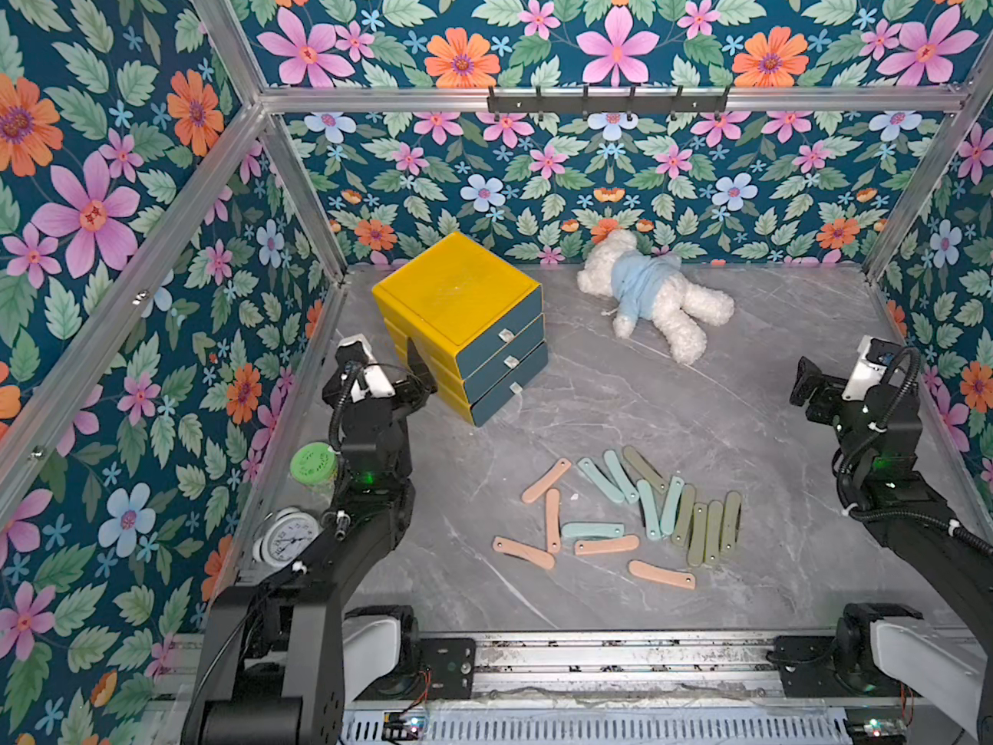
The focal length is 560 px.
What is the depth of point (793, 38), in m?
0.882
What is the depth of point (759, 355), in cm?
108.5
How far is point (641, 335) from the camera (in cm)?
110.1
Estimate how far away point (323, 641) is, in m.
0.428
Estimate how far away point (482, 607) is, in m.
0.805
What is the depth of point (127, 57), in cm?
70.6
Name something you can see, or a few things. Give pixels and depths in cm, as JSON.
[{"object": "pink knife", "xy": [682, 581], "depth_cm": 82.5}, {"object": "white teddy bear blue shirt", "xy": [641, 285], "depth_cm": 107.3}, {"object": "black hook rail", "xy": [539, 103], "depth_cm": 93.6}, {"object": "mint knife horizontal", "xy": [570, 532], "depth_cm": 86.8}, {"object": "green lidded small jar", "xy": [309, 466], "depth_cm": 88.5}, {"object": "mint knife centre upright", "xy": [652, 525], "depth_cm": 86.8}]
